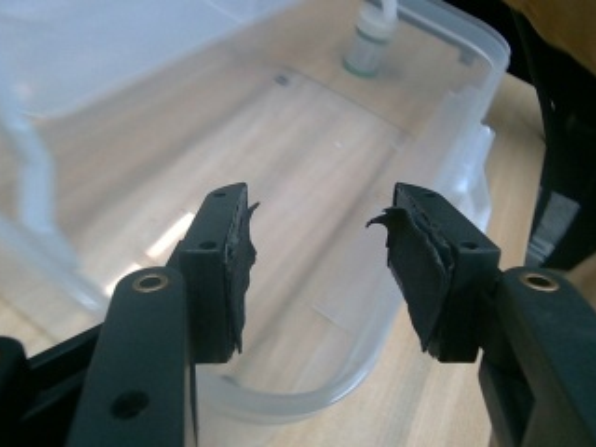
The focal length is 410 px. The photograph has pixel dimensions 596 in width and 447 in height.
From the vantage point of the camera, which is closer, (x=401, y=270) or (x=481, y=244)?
(x=481, y=244)

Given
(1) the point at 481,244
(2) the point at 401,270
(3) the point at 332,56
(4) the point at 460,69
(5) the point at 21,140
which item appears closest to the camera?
(1) the point at 481,244

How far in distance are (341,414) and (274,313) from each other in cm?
6.2

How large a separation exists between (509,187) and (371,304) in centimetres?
20.0

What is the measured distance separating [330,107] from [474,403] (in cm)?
25.9

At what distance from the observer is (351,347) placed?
22.6cm

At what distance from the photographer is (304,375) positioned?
0.689 ft

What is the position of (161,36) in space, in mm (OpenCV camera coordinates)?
(-127, -173, 371)

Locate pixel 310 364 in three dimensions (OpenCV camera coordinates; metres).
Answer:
(0.006, 0.075, 0.215)

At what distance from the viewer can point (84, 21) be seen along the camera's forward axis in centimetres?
35.6

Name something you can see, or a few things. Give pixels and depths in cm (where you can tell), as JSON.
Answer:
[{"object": "box wall", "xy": [345, 373]}, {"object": "vial", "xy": [367, 41], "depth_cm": 39.2}]

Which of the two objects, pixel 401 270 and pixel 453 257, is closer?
pixel 453 257

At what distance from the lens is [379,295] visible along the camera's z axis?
25.4 centimetres

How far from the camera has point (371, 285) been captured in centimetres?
25.7

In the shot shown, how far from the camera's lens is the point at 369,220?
0.278 m

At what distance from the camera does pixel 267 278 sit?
0.240 metres

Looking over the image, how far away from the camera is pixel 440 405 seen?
0.722 ft

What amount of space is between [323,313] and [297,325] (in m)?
0.018
